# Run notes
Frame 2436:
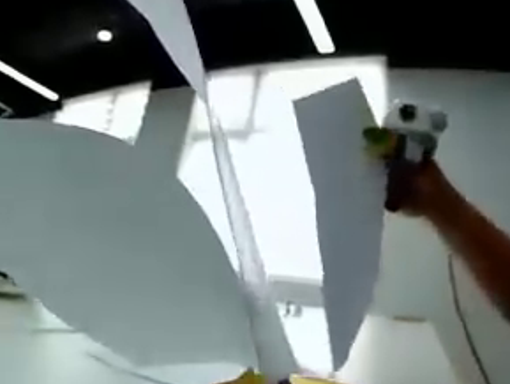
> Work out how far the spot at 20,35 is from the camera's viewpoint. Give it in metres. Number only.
3.14
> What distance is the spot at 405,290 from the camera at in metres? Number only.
2.12
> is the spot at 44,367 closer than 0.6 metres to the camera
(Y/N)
Y
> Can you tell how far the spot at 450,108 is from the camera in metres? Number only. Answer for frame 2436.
2.28
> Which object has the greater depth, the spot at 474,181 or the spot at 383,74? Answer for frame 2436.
spot at 383,74
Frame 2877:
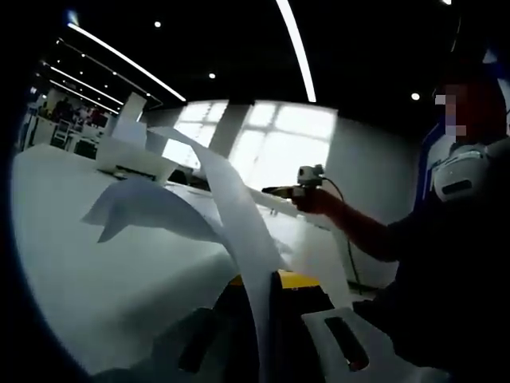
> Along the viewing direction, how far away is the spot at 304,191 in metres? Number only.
0.51
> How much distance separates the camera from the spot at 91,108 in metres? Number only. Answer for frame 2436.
4.11
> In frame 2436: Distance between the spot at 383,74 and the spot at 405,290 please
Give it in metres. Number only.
1.59
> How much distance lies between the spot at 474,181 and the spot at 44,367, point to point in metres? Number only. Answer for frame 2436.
2.42
